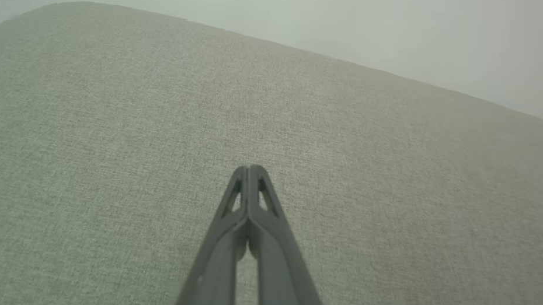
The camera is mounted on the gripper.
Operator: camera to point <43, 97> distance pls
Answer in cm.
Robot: 21.0
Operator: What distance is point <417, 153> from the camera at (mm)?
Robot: 277
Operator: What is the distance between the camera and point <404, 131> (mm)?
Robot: 303
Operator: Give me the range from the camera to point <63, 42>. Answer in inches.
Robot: 11.2
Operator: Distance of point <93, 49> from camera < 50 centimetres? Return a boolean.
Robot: true
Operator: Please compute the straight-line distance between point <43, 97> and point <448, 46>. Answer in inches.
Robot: 28.6
